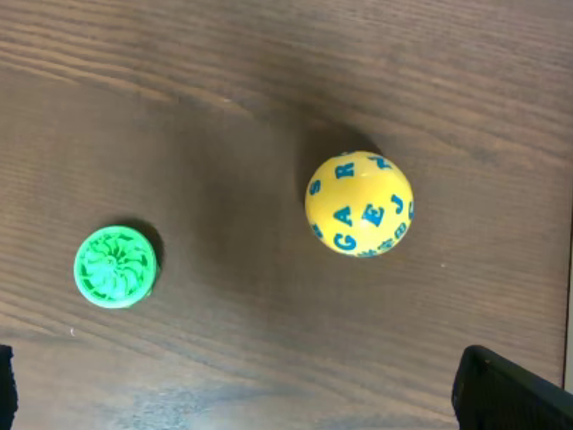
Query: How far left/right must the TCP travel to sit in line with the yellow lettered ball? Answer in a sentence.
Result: In the left-right direction, the yellow lettered ball is displaced from the claw by 7.4cm right.
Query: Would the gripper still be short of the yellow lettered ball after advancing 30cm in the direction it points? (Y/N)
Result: N
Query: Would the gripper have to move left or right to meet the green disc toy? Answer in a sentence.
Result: From the hand's current position, the green disc toy is to the left.
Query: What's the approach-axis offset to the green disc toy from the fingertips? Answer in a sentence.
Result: In the pointing direction, the distance still to close between the jaws and the green disc toy is 17.3cm.
